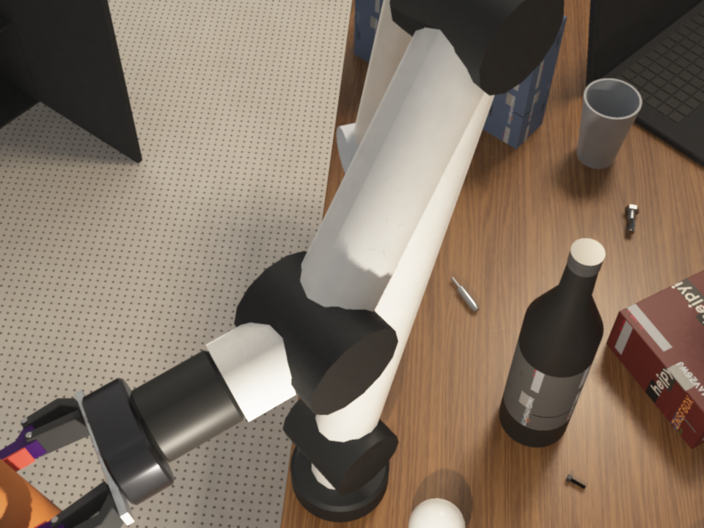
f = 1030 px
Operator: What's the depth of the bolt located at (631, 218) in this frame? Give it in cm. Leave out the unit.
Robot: 129.0
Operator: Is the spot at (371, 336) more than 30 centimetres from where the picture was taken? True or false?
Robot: True
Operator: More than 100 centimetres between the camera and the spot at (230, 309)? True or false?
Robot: True
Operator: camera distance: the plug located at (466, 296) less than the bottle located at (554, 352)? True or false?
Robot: False
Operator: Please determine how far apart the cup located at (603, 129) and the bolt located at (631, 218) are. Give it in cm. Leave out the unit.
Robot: 11.7
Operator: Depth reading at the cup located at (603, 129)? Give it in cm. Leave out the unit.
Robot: 128.6
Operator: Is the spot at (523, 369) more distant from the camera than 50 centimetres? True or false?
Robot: True
